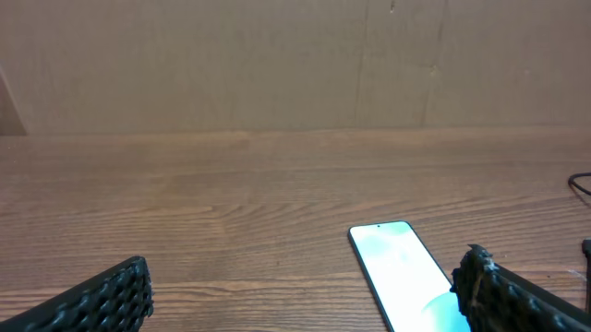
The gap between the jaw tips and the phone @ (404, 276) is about 227 millimeters.
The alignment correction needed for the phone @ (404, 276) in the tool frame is 104 millimeters to the right and 146 millimeters down.
